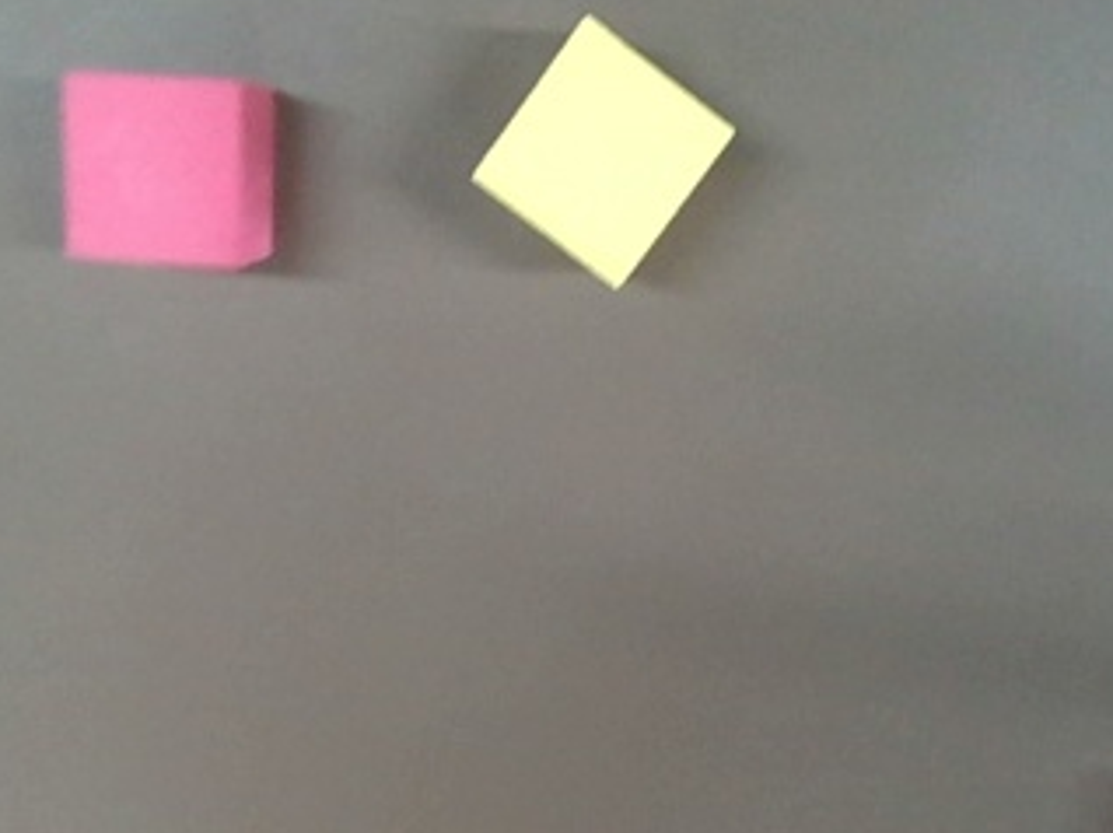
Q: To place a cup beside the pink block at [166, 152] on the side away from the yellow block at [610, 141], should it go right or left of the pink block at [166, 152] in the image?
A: Left.
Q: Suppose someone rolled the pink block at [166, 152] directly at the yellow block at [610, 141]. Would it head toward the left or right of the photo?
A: Right.
